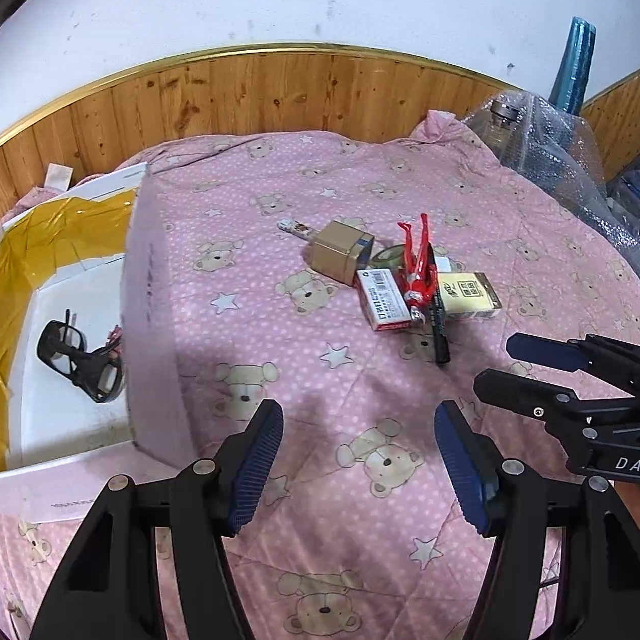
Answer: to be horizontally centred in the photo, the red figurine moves left.
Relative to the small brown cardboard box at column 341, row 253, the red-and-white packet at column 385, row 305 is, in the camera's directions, 4.4 cm to the right, 5.3 cm down and 0.5 cm back.
